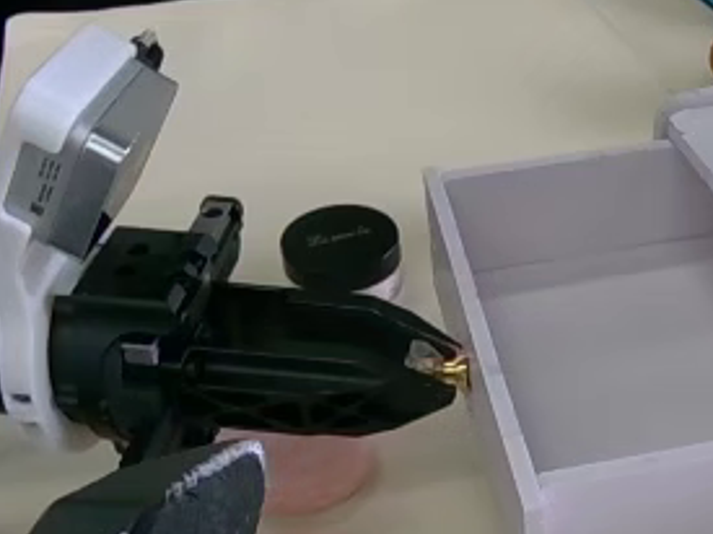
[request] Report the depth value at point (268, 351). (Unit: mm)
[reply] In this image, the depth of point (268, 351) is roughly 288 millimeters.
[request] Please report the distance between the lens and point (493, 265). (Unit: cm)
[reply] From the viewpoint of this photo, point (493, 265) is 34.2 centimeters away.
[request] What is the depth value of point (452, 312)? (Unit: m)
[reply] Point (452, 312) is at a depth of 0.305 meters.
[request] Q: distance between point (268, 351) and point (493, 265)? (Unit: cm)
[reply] The estimated distance from point (493, 265) to point (268, 351) is 9.2 centimeters.
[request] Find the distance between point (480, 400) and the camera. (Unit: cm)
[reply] The depth of point (480, 400) is 26.7 centimeters.
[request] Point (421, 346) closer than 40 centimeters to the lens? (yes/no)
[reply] Yes.
